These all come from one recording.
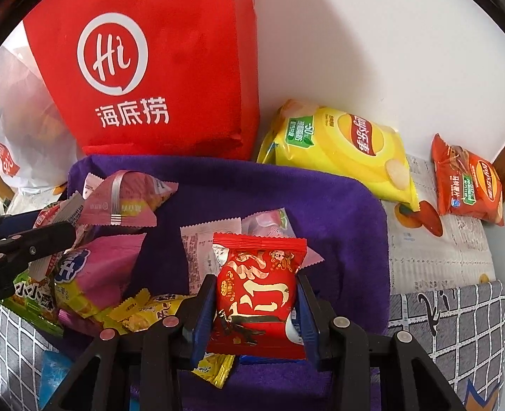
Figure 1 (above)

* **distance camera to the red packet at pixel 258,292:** 4 inches
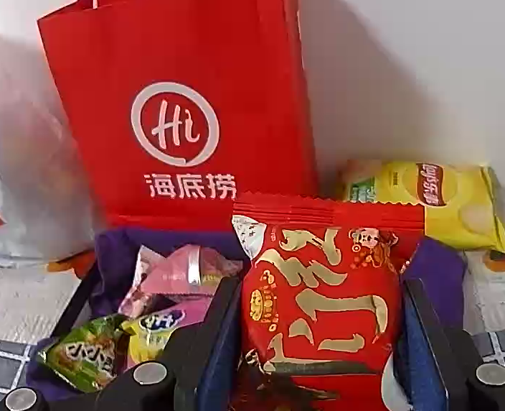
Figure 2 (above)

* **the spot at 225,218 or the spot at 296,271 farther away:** The spot at 225,218
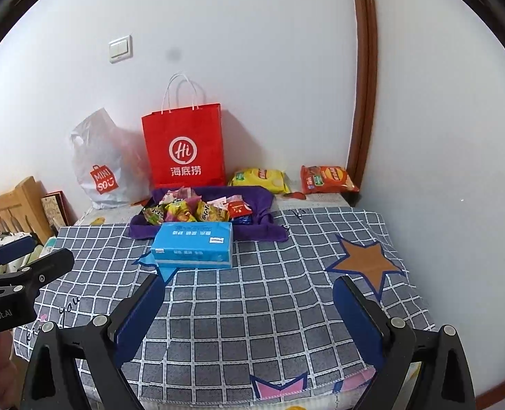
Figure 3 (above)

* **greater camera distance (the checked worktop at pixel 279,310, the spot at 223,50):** The spot at 223,50
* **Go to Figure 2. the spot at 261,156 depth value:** 15 inches
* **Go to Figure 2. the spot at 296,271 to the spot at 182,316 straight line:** 9 inches
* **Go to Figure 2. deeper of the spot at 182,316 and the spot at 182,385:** The spot at 182,316
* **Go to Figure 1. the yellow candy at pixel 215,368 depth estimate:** 5 inches
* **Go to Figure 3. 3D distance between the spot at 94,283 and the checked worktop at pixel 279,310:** 15 inches
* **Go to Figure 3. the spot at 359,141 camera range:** 26 inches
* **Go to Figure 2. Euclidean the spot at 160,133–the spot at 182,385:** 13 inches
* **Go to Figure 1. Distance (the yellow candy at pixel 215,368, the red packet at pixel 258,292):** 3 inches
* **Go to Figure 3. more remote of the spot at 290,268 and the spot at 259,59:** The spot at 259,59
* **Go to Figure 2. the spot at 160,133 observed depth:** 15 inches
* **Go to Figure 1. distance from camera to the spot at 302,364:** 5 inches
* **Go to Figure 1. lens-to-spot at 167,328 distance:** 3 inches
